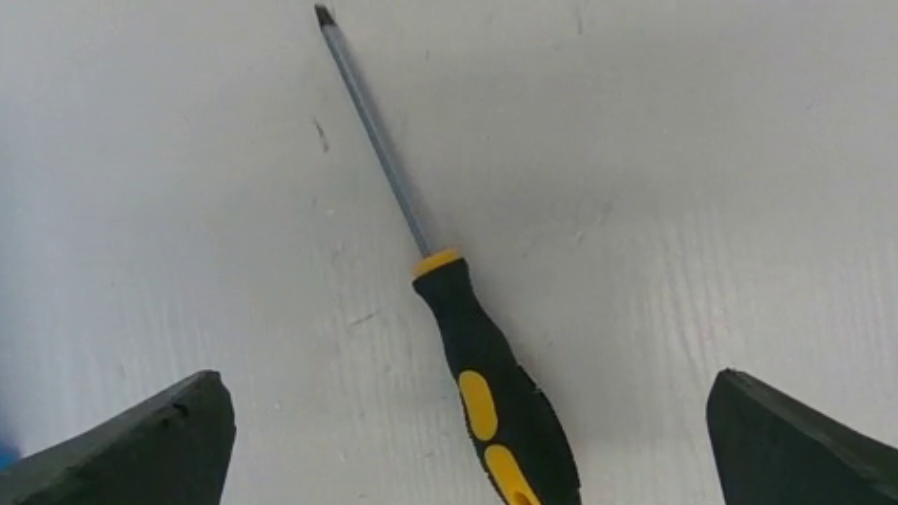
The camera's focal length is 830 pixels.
The gripper's remaining advance to be level with the screwdriver @ x=513, y=427 is 5.7 centimetres.
For alignment with the screwdriver @ x=513, y=427, the direction of travel is right.
